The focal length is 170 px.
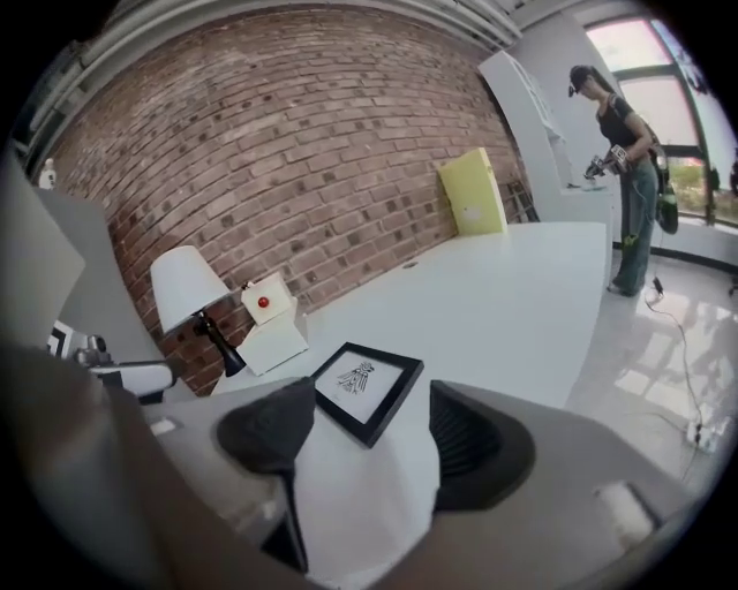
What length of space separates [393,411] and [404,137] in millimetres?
902

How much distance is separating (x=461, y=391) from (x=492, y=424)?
0.027 m

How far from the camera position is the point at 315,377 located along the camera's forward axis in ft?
0.823

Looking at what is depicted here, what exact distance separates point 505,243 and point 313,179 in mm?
652

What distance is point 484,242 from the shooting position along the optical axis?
1.731 ft

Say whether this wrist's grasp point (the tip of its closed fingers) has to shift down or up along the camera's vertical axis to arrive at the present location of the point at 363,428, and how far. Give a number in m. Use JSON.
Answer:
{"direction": "down", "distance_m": 0.083}

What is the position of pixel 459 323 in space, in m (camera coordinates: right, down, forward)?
(0.138, 0.043, 0.253)

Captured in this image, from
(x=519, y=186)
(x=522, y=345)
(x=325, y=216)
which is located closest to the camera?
(x=522, y=345)

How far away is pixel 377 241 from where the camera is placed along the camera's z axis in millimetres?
633

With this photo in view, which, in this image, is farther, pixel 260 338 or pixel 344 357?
pixel 260 338

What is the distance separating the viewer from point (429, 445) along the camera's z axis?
12.3cm

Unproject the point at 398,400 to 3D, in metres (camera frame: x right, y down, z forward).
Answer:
(0.029, 0.113, 0.171)

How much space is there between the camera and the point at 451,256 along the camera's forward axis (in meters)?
0.536

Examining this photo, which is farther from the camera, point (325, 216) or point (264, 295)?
point (325, 216)

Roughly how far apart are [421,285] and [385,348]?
0.223m

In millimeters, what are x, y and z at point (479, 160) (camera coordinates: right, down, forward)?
(385, -482, 470)

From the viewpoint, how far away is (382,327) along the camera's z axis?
330 millimetres

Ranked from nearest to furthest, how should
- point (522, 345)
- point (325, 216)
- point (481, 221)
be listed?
point (522, 345), point (325, 216), point (481, 221)

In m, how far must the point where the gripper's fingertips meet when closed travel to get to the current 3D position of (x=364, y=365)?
0.144

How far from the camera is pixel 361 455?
0.442 ft

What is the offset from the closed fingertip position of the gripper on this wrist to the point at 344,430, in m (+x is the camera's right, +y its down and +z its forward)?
(-0.023, 0.099, 0.060)

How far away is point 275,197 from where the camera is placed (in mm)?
473

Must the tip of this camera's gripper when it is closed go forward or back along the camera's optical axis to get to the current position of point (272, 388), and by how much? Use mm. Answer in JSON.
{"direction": "back", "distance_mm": 42}

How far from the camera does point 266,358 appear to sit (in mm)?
331

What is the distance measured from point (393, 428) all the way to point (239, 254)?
0.601 meters

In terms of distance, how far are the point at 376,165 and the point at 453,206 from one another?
0.392 meters

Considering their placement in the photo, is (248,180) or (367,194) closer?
(248,180)
